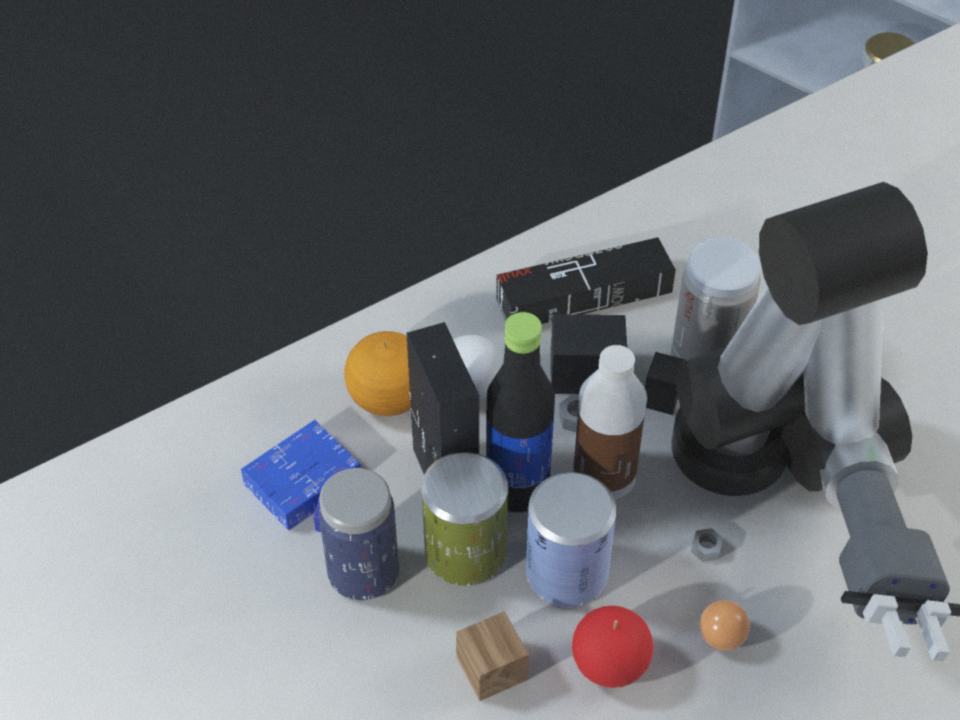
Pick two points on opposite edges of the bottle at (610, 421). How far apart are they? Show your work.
Actual size ≈ 5.7 cm
Edge pixels: (577, 417), (642, 425)
Size in pixels = sqrt((642 - 577)^2 + (425 - 417)^2) = 65 px
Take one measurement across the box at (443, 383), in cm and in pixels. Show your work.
Actual size ≈ 11.4 cm
Edge pixels: (440, 323), (448, 454)
Size in pixels = sqrt((448 - 440)^2 + (454 - 323)^2) = 131 px
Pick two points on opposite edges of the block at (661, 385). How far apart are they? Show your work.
Actual size ≈ 5.6 cm
Edge pixels: (657, 410), (668, 355)
Size in pixels = sqrt((668 - 657)^2 + (410 - 355)^2) = 56 px
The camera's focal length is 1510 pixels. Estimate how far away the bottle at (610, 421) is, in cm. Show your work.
Depth = focal length * actual size / size in pixels = 1510 * 5.7 / 65 = 132.4 cm
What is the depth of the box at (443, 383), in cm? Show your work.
Depth = focal length * actual size / size in pixels = 1510 * 11.4 / 131 = 131.4 cm
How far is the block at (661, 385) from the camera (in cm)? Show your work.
Depth = focal length * actual size / size in pixels = 1510 * 5.6 / 56 = 151.0 cm
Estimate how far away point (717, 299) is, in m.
1.40
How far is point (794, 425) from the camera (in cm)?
138.4
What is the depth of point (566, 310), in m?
1.55
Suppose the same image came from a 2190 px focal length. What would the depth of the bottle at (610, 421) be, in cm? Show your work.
Depth = focal length * actual size / size in pixels = 2190 * 5.7 / 65 = 192.0 cm
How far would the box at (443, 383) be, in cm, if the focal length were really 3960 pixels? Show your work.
Depth = focal length * actual size / size in pixels = 3960 * 11.4 / 131 = 344.6 cm
